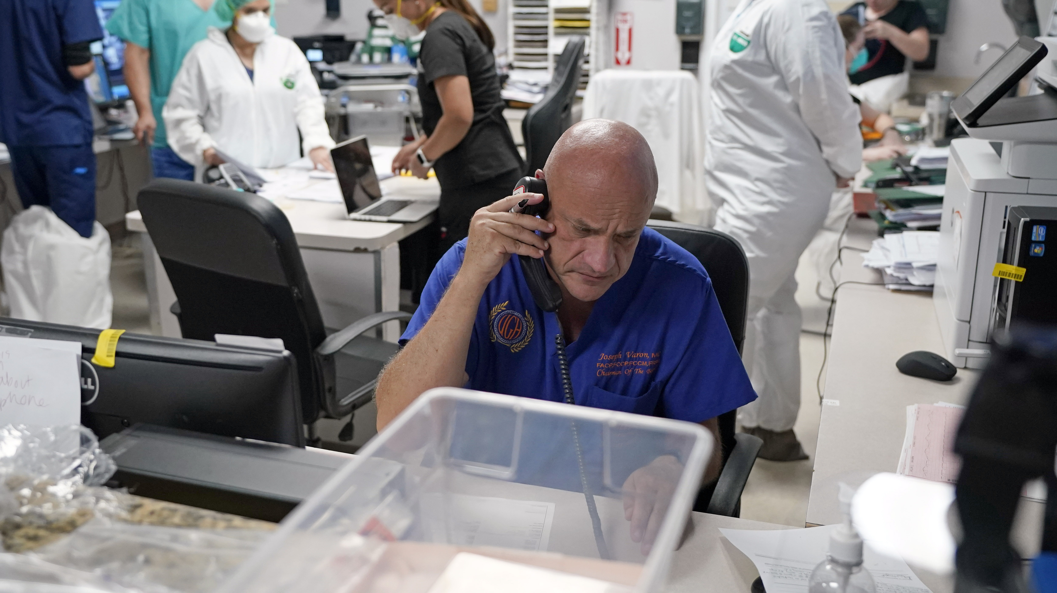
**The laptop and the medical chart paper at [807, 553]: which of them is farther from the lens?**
laptop

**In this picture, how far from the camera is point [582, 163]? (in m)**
1.55

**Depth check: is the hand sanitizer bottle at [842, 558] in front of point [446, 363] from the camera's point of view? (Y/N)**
Y

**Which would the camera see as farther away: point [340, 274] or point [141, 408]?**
point [340, 274]

